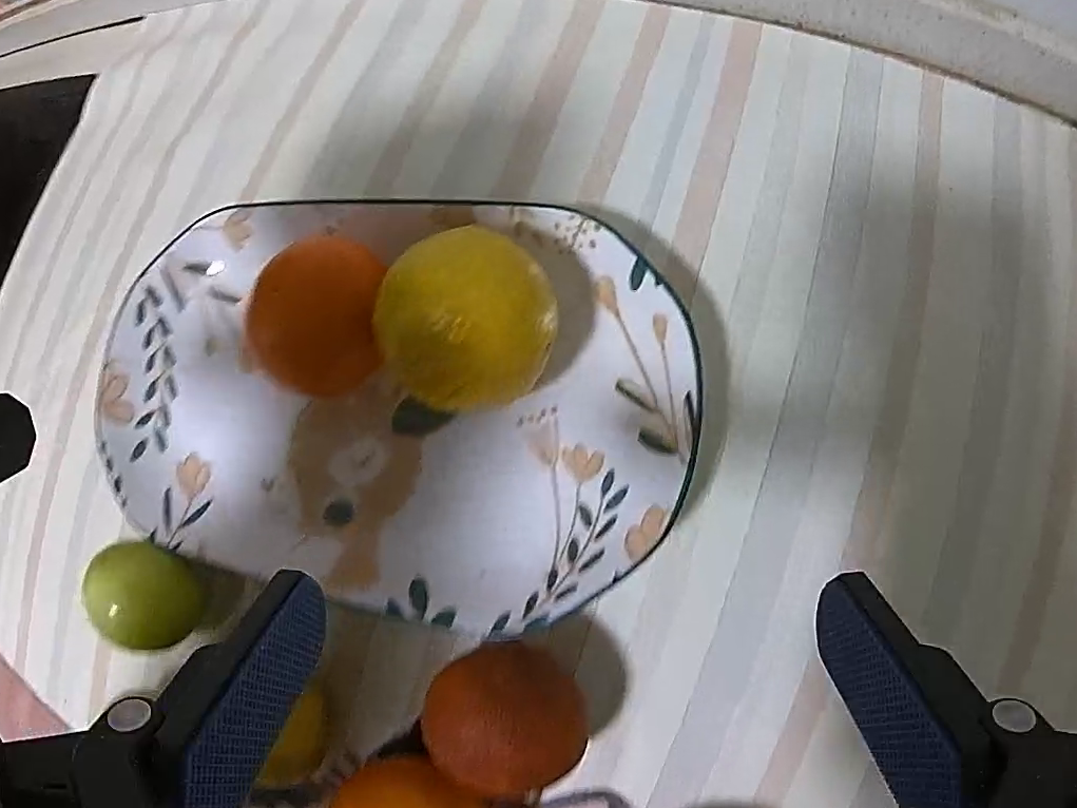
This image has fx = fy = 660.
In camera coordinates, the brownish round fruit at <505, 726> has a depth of 18.4 cm.
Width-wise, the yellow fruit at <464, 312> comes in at 5.8 cm.
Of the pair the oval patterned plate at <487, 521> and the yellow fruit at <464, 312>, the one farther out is the oval patterned plate.
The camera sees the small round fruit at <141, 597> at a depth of 21.9 cm.
